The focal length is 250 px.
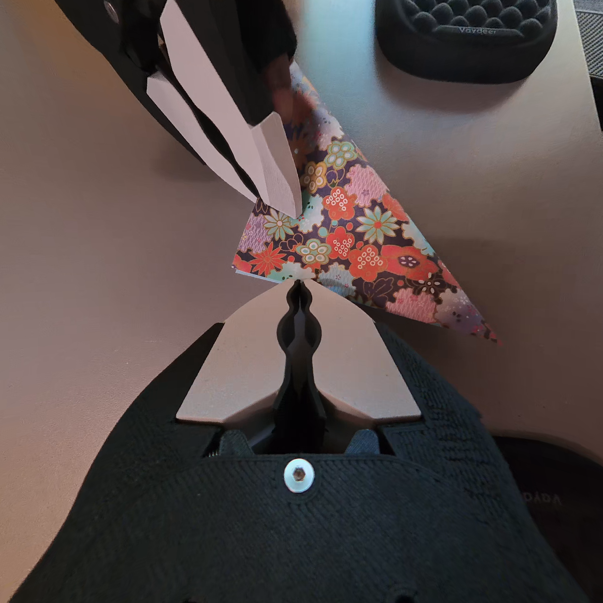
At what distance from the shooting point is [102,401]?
0.131 metres

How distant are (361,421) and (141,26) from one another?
6.67 inches

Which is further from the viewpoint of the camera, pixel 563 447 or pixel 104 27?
pixel 563 447

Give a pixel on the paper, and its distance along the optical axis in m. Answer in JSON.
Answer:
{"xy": [352, 241], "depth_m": 0.135}

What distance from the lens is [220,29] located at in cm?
8.0

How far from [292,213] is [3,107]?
228 millimetres

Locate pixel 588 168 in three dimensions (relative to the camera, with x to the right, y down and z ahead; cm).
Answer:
(19.0, -8.8, 16.7)

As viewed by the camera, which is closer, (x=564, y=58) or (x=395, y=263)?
(x=395, y=263)

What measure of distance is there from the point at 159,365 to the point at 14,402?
7.4 centimetres

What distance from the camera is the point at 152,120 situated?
179mm

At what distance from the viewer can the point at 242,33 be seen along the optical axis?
0.302ft

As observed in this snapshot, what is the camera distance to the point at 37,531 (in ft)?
0.383

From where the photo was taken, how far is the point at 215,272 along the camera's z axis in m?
0.150

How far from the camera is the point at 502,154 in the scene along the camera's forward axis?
17.1 cm

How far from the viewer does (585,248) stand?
0.153 m

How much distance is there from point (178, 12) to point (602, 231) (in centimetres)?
24.3

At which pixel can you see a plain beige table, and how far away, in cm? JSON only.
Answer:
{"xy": [98, 261], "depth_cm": 15.1}

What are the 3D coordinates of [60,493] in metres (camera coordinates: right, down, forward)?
(-0.115, 0.092, 0.121)

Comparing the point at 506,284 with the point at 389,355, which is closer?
the point at 389,355
